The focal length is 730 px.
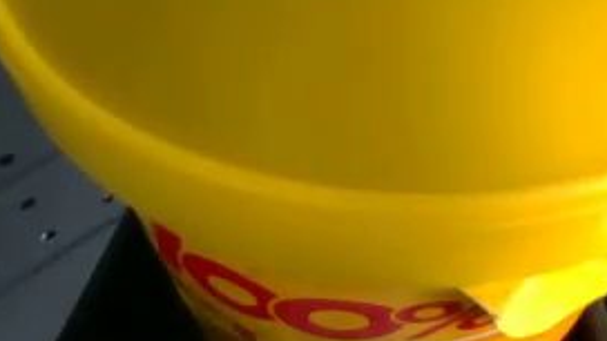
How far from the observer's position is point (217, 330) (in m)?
0.076

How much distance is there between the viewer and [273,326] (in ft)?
0.220

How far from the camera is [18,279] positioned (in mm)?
277

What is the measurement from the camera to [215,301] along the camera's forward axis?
68 mm

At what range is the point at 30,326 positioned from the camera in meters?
0.267
